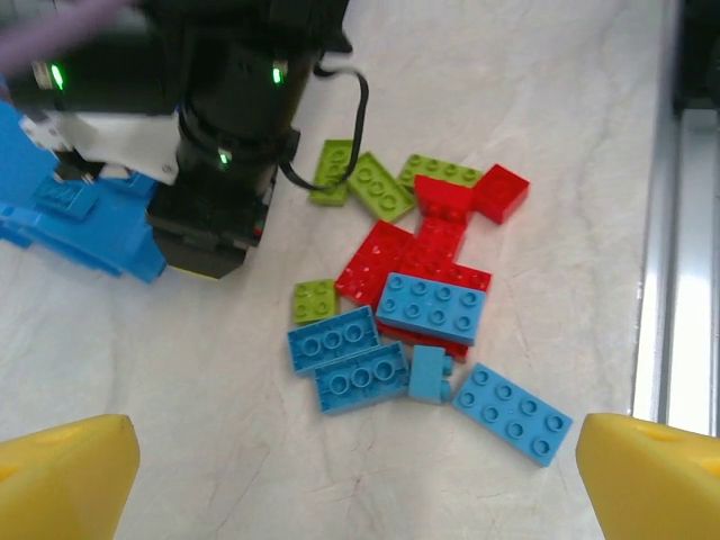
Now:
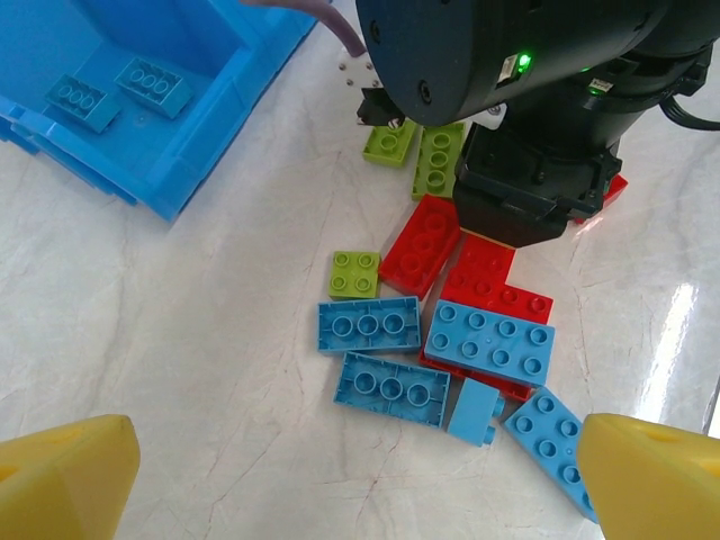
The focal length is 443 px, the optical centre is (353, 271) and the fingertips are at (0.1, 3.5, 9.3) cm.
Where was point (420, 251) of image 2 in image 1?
[371, 268]
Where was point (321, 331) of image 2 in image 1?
[294, 355]
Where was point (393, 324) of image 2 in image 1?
[354, 334]
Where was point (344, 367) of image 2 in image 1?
[317, 382]
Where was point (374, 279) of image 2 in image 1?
[331, 301]
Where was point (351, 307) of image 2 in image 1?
[316, 329]
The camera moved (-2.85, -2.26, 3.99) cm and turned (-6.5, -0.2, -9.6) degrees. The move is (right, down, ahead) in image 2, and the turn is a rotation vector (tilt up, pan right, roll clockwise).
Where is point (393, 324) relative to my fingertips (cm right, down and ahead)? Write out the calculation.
In image 1: (354, 334)
Lens distortion: small
With the camera's turn undone = (354, 334) rotated by (6.5, 0.2, 9.6) degrees = (349, 283)
Parallax in x = 349 - 393 = -44 px
Pixels from centre = 349 - 353 = -4 px
Depth = (focal length × move right - pixels from centre × move ahead) / parallax = (443 × (-2.85) - (-4) × 3.99) / (-44) = (-1262.55 - (-15.96)) / (-44) = -1246.59 / (-44) = 28.3 cm
Right of the camera = (x - centre x) × depth / focal length = (393 - 353) × 28.3 / 443 = 2.6 cm
Down from the camera = (y - centre y) × depth / focal length = (324 - 271) × 28.3 / 443 = 3.4 cm
From the fingertips = (right, down, depth) - fingertips = (2.6, 3.4, 28.3) - (0.1, 3.5, 9.3) = (2.5, -0.1, 19.0) cm
Would the fingertips close on that exact spot? no
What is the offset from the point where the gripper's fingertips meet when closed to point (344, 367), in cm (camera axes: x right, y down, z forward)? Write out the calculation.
In image 1: (317, 382)
Lens distortion: small
With the camera's turn undone = (317, 382) rotated by (6.5, 0.2, 9.6) degrees = (306, 323)
Parallax in y = 323 - 367 = -44 px
Pixels from centre = 323 - 271 = 52 px
Depth = (focal length × move down - pixels from centre × move ahead) / parallax = (443 × (-2.26) - 52 × 3.99) / (-44) = (-1001.18 - 207.48) / (-44) = -1208.66 / (-44) = 27.5 cm
Right of the camera = (x - centre x) × depth / focal length = (344 - 353) × 27.5 / 443 = -0.6 cm
Down from the camera = (y - centre y) × depth / focal length = (367 - 271) × 27.5 / 443 = 6.0 cm
From the fingertips = (right, down, depth) - fingertips = (-0.6, 6.0, 27.5) - (0.1, 3.5, 9.3) = (-0.7, 2.5, 18.2) cm
Would the fingertips close on that exact spot? no
